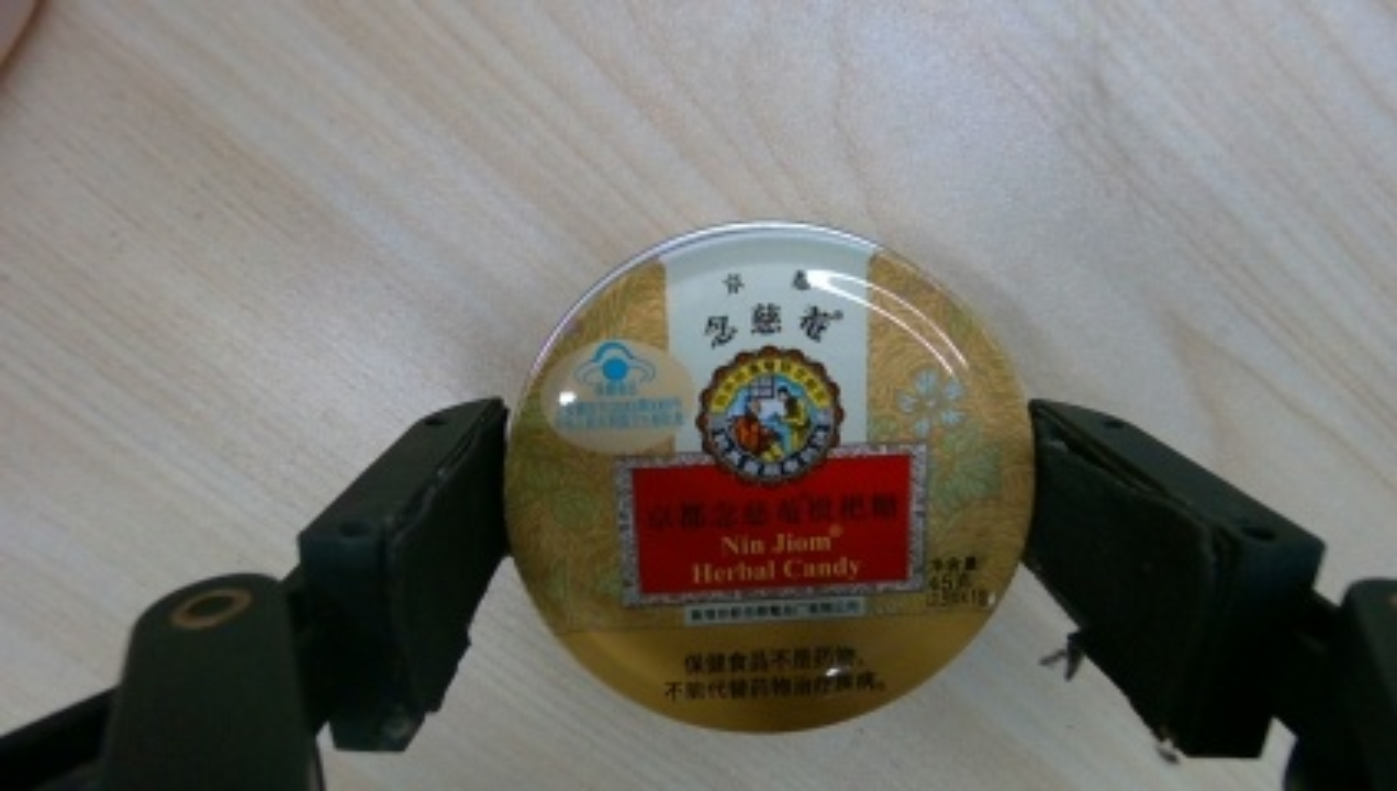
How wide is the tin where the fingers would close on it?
Around 5.7 centimeters.
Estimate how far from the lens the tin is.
Around 7.4 centimeters.
